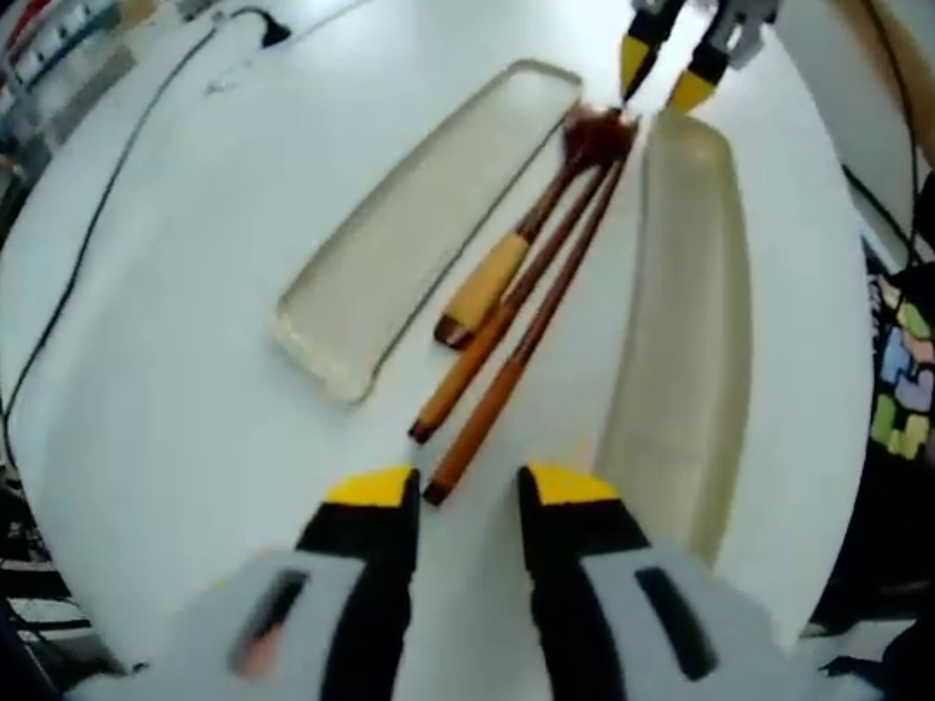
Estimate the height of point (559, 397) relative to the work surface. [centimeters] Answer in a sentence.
Measured up from the work surface, point (559, 397) is at 0.0 cm.

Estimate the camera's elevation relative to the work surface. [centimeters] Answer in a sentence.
The camera is 13.5 cm above the work surface.

